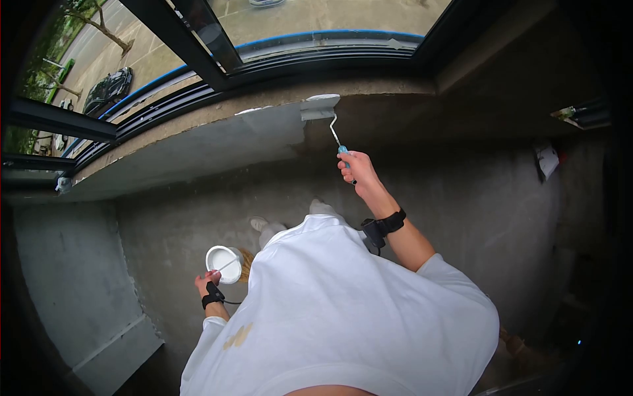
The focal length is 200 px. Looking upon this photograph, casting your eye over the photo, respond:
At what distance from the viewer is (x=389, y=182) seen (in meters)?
1.83

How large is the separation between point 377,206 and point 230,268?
2.395ft

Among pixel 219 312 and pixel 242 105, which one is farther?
pixel 242 105

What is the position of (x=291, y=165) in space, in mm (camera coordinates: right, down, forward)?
(-160, -209, 1729)

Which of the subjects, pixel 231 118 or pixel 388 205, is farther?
pixel 231 118

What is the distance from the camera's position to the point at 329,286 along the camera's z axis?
27.7cm

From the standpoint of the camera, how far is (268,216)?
167.1 centimetres

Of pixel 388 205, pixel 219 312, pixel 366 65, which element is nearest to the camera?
pixel 388 205

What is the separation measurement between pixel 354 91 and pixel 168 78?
0.73 m

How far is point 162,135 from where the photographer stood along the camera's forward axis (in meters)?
0.56

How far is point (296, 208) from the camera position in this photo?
1672mm

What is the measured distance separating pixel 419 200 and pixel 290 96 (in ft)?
5.54

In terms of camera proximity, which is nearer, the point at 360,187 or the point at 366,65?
the point at 360,187

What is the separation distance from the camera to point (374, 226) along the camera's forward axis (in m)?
0.43

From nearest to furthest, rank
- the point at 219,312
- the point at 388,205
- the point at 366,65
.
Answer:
the point at 388,205, the point at 219,312, the point at 366,65

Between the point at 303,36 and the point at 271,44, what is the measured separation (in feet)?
0.38

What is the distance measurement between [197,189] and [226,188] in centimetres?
32.3

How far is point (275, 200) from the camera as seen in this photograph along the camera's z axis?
170.5 cm

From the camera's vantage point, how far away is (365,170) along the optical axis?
1.443ft

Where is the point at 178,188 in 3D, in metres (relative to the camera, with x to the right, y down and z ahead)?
(-1.320, -0.007, 1.720)

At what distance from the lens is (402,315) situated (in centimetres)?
18.7

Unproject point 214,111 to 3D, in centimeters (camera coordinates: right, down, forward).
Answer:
(-30.1, -24.5, 55.7)

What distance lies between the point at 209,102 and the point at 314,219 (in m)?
0.51
